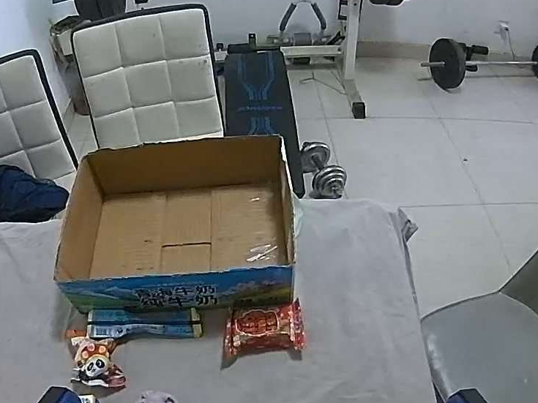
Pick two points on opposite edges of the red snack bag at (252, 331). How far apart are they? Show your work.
Actual size ≈ 10.8 cm
Edge pixels: (224, 335), (303, 326)
Size in the image = sqrt((303 - 224)^2 + (335 - 326)^2) = 80 px
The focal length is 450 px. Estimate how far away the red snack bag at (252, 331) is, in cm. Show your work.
Distance from the camera = focal length * actual size / size in the image = 450 * 10.8 / 80 = 60.8 cm
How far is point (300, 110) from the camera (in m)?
2.049
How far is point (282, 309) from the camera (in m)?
0.623
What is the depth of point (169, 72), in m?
1.177
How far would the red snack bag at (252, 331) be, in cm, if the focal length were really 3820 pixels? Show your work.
Distance from the camera = focal length * actual size / size in the image = 3820 * 10.8 / 80 = 515.7 cm
